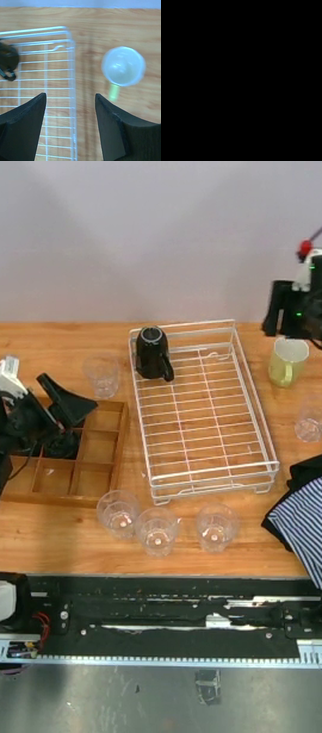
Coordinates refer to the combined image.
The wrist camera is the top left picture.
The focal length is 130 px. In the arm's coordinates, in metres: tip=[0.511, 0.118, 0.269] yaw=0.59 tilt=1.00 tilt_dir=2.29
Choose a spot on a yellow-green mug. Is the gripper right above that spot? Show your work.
Yellow-green mug: pixel (123, 66)
Going straight down, the gripper lands at: (89, 96)
Gap right in the image ≈ 0.083 m
Gap up in the image ≈ 0.063 m
Image right, in the arm's axes = (cos(yaw), sin(yaw)) = (cos(0.59), sin(0.59)) = (0.831, 0.556)
Image up, in the arm's axes = (-sin(yaw), cos(yaw)) = (-0.556, 0.831)
Move = gap right · image right + gap up · image up = 0.083 · (0.831, 0.556) + 0.063 · (-0.556, 0.831) = (0.034, 0.099) m
New position = tip + move = (0.511, 0.118) + (0.034, 0.099) = (0.545, 0.217) m
Length of the move = √(0.034² + 0.099²) = 0.105 m
Lined up (within 0.02 m)? 0.105 ≥ 0.02, so no
